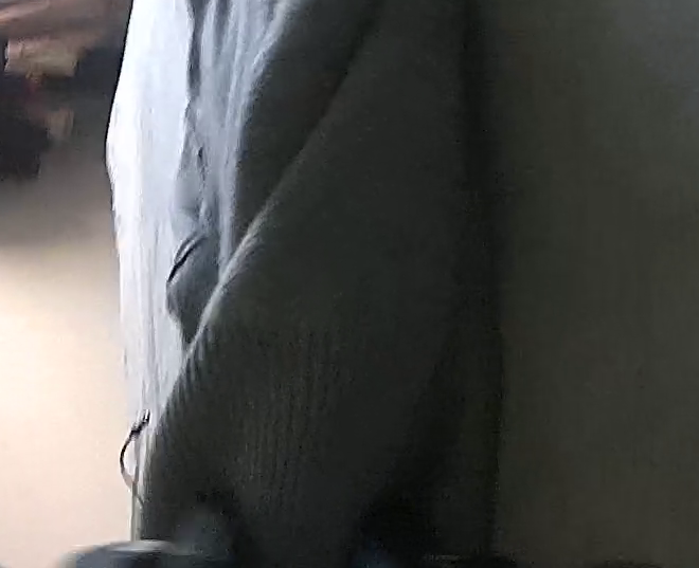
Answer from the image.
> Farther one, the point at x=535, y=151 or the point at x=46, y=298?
the point at x=46, y=298
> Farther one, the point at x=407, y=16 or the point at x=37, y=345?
the point at x=37, y=345
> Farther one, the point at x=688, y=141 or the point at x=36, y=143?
the point at x=36, y=143
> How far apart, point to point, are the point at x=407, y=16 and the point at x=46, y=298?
About 2271 mm, straight-line.
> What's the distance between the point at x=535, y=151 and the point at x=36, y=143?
About 2562 mm.
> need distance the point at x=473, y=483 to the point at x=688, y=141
Looks like 74 mm.
